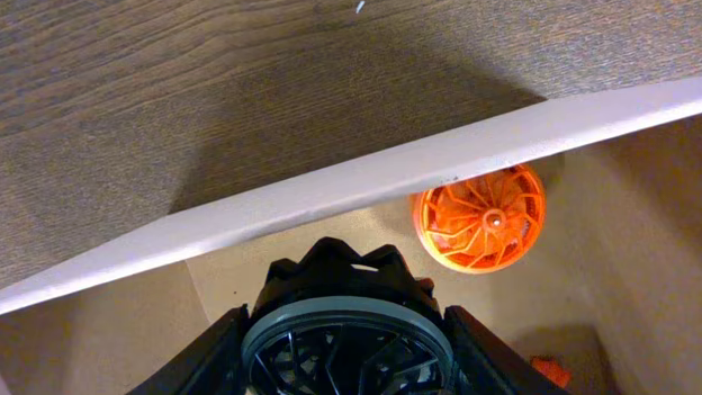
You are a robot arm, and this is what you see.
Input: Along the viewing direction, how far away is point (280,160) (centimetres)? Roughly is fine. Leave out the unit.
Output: 17
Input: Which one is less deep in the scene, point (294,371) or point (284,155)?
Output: point (294,371)
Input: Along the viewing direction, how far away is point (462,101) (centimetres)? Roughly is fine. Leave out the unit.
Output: 16
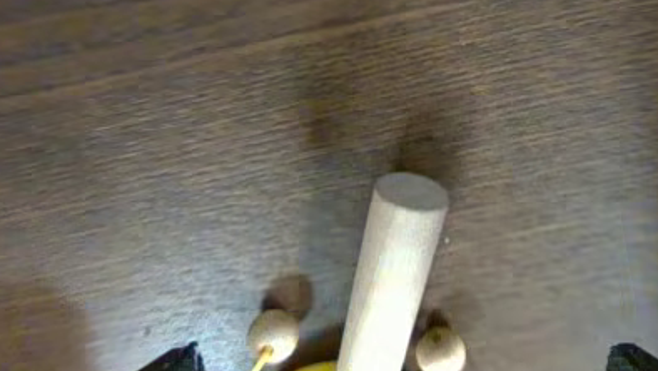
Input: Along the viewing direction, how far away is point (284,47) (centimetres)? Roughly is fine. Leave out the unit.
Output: 11
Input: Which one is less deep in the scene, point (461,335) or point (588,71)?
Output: point (588,71)
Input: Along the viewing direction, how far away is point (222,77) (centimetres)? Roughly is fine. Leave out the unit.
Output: 12
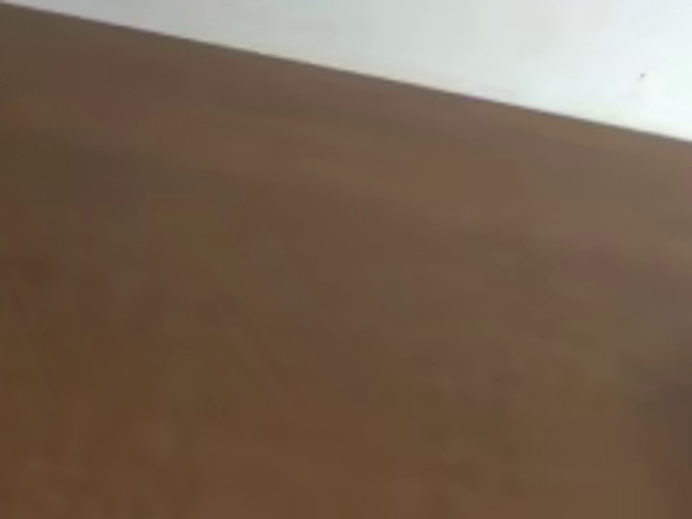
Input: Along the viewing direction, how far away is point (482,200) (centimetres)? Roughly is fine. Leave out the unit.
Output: 53
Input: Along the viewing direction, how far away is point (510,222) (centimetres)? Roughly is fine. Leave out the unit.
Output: 51
